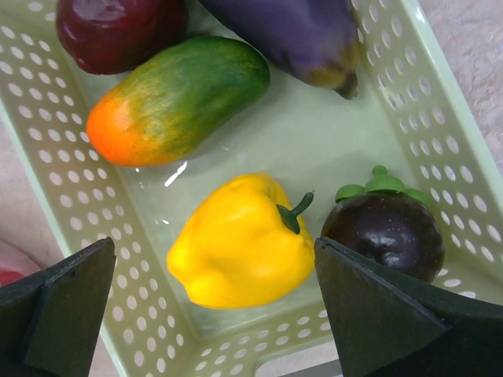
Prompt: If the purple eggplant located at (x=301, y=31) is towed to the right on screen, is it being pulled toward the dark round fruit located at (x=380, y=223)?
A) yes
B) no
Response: A) yes

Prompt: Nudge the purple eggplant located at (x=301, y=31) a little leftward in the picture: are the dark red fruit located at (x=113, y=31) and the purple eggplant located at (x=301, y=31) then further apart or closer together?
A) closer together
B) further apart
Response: A) closer together

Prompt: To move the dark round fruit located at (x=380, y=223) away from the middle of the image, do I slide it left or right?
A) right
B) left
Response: A) right

